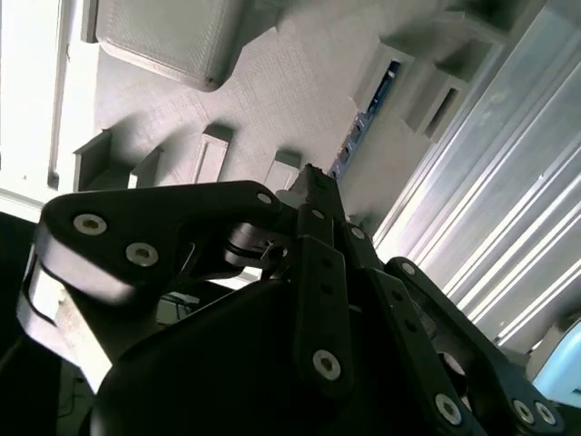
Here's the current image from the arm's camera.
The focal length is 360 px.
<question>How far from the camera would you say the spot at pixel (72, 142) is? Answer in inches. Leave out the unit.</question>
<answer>9.6</answer>
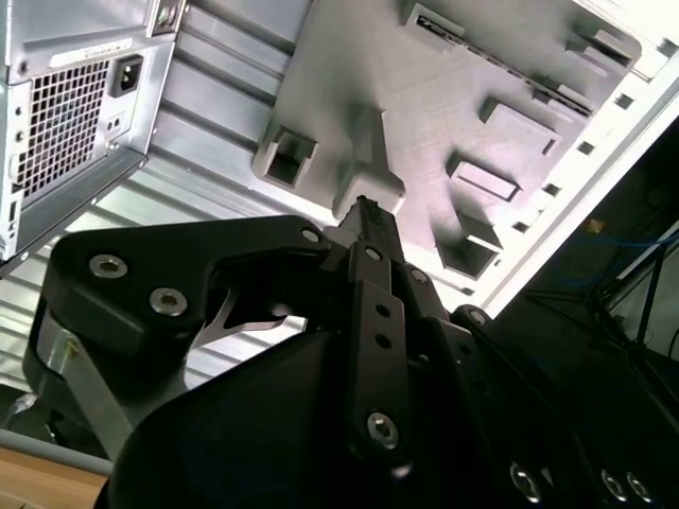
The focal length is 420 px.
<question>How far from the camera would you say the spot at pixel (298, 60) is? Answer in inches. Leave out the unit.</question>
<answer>11.7</answer>
